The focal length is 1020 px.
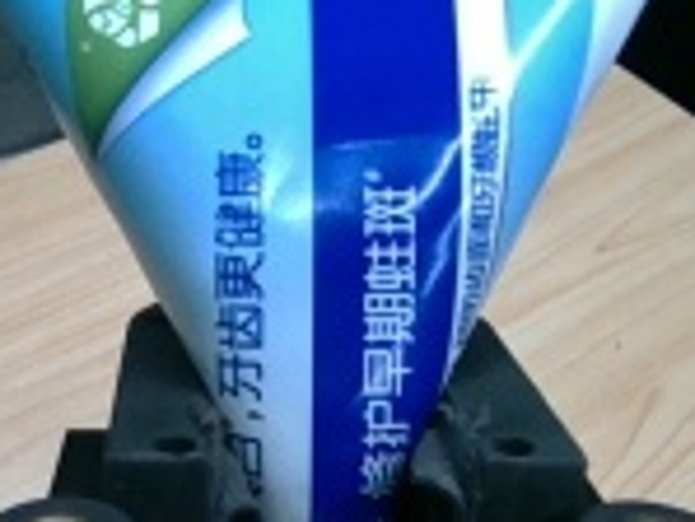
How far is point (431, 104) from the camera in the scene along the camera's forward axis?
0.082 metres

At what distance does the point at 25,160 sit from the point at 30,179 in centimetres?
1.1

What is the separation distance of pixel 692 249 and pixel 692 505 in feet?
0.437

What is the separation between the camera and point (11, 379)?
0.343 m

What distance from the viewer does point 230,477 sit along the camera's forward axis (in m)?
0.085

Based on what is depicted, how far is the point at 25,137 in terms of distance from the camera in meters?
1.372

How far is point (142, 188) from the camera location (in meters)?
0.082

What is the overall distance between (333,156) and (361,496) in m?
0.030

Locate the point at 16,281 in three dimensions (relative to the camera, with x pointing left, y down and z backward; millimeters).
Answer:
(126, 8, -373)

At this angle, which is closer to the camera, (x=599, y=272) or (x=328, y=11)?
(x=328, y=11)

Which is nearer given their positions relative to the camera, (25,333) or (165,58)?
(165,58)

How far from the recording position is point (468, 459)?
0.081 metres

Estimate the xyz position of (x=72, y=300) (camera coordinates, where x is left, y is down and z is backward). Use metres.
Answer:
(0.104, 0.015, -0.373)

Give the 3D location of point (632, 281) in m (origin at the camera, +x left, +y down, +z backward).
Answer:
(-0.116, 0.010, -0.441)

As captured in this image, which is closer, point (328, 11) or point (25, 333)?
point (328, 11)

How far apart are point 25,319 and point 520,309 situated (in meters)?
0.194

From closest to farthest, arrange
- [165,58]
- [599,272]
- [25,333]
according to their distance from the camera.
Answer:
[165,58]
[25,333]
[599,272]

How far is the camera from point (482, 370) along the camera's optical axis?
9.4cm

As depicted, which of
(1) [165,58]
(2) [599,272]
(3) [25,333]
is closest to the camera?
(1) [165,58]

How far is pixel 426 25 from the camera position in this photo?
3.18 inches

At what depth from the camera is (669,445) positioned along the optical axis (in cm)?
38.5

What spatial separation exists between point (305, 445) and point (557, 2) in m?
0.041
